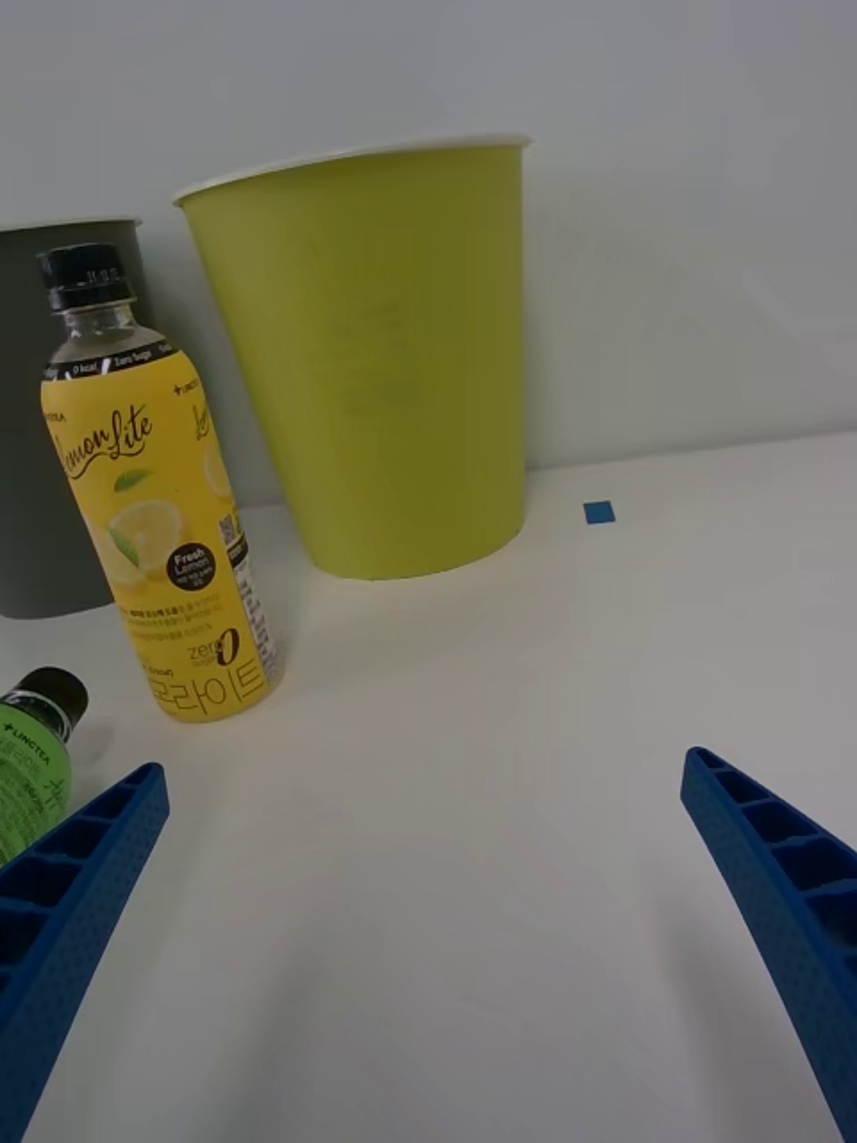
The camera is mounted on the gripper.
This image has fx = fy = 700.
Question: Judging by the image, how wide do you think the yellow lemon-drink bottle is in inches? Tell me briefly.
Answer: My estimate is 2.4 inches.

Question: I'm wondering whether the black cap at 81,275 is less wide than 3 inches.
Answer: Yep.

Question: What's the span of the yellow lemon-drink bottle along its longest direction in inches? Tell me briefly.
Answer: Maybe 8.1 inches.

Question: how far away is the black cap at 81,275 from the yellow lemon-drink bottle at 133,431
Report lengths in inches. Tell me briefly.
Answer: My estimate is 2.4 inches.

Question: From the camera, how far is the black cap at 81,275 in inches? Tell me briefly.
Answer: About 10.4 inches.

